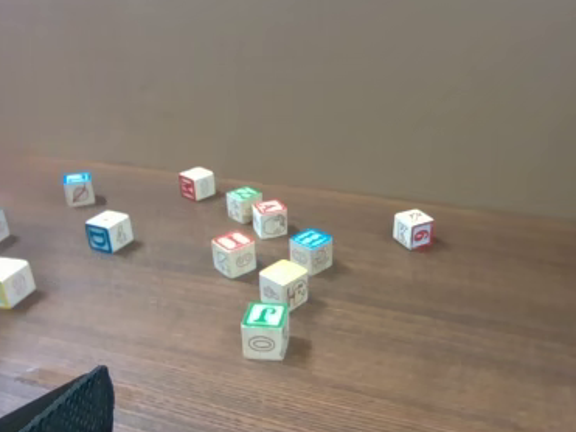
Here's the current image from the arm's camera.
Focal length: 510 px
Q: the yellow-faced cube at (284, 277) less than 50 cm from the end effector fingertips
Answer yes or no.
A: Yes.
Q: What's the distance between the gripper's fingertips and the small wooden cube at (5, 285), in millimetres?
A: 419 mm.
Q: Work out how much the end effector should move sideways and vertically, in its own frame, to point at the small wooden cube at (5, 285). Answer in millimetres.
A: 285 mm to the left, 148 mm down.
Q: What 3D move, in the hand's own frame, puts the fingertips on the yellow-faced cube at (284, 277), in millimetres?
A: 61 mm to the left, 148 mm down, 284 mm forward.
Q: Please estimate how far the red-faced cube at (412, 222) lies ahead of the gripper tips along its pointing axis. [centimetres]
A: 39.5 cm.
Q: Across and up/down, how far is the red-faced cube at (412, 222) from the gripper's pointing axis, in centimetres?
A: 5.4 cm to the right, 15.1 cm down.
